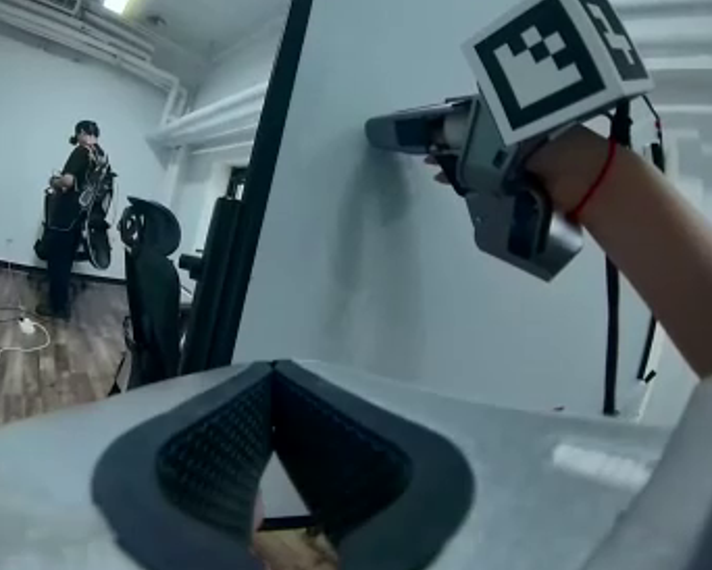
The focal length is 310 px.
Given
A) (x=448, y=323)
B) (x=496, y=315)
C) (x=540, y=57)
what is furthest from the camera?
(x=496, y=315)

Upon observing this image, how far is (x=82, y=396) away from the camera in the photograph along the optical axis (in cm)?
140.3

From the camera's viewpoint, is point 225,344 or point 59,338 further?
point 59,338

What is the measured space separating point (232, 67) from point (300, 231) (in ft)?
11.365

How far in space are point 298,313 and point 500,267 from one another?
0.263 metres

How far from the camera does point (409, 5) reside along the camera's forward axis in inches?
10.71

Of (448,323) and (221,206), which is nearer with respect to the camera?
(221,206)

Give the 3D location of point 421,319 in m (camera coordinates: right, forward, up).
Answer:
(0.067, 0.342, -0.036)

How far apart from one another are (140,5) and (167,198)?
227.6cm

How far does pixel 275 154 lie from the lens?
0.231 meters

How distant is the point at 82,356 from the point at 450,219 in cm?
248.0

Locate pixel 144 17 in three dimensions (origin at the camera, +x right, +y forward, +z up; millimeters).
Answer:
(-2090, 1976, 2763)

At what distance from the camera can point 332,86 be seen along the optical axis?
0.800ft

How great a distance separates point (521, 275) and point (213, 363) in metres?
0.385

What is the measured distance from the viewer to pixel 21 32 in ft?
4.498

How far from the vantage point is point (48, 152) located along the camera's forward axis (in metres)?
2.095

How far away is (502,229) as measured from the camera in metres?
0.214

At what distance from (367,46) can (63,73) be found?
4113 mm

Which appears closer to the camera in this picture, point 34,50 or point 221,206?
point 221,206

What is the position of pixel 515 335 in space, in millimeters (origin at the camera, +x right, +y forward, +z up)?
(216, 442, -74)

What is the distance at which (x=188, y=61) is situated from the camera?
9.098 ft

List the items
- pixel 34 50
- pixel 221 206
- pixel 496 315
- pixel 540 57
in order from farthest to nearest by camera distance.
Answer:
pixel 34 50, pixel 496 315, pixel 221 206, pixel 540 57

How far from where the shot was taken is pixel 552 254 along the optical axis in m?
0.208
